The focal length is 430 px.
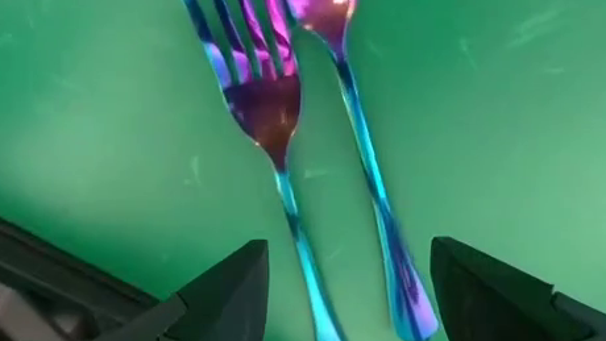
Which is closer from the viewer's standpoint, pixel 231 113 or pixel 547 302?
pixel 547 302

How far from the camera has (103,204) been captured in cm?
14.7

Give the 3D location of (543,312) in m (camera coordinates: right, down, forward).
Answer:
(0.038, 0.022, 0.065)

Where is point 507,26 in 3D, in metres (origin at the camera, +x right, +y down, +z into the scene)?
(0.056, -0.040, 0.117)

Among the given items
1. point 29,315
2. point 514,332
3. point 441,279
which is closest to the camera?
point 514,332

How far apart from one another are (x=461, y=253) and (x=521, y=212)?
7.1 cm

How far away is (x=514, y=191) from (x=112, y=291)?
150 mm

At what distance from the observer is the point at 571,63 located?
12.2cm

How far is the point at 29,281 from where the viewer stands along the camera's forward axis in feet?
0.484

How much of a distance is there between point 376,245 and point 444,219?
0.026 metres

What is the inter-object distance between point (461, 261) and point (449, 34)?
65 mm

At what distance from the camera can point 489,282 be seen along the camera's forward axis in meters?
0.077

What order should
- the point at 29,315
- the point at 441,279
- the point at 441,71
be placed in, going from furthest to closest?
1. the point at 29,315
2. the point at 441,71
3. the point at 441,279

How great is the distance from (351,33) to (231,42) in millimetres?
33

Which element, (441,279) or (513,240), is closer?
(441,279)

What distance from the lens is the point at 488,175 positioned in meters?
0.142

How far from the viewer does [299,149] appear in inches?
5.38

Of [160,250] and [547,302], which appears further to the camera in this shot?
[160,250]

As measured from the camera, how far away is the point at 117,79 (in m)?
0.125

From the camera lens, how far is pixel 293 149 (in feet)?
0.448

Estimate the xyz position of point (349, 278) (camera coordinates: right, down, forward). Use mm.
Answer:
(18, 42, 165)

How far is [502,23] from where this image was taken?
11.7cm
